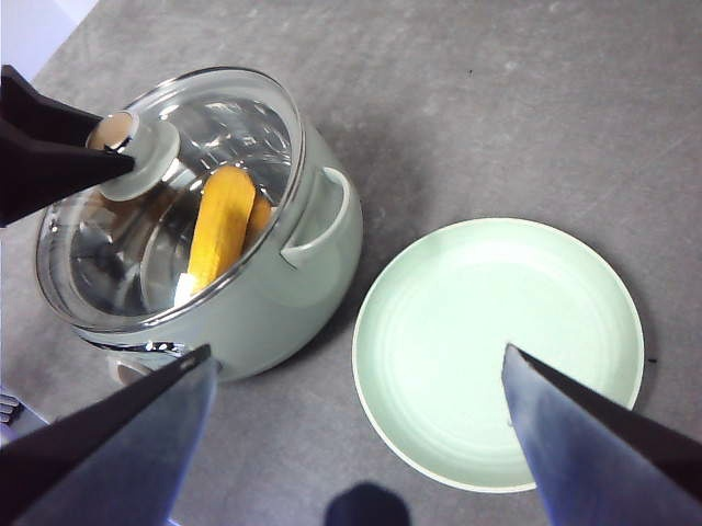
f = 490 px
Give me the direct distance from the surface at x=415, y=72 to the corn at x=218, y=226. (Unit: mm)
About 292mm, straight-line.

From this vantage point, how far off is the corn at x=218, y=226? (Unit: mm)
Roughly 412mm.

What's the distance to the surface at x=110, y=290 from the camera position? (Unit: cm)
Estimated at 40.6cm.

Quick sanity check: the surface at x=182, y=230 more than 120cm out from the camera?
no

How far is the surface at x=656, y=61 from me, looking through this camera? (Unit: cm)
About 44.3cm.

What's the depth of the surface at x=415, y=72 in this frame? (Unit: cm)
55.4cm or so.

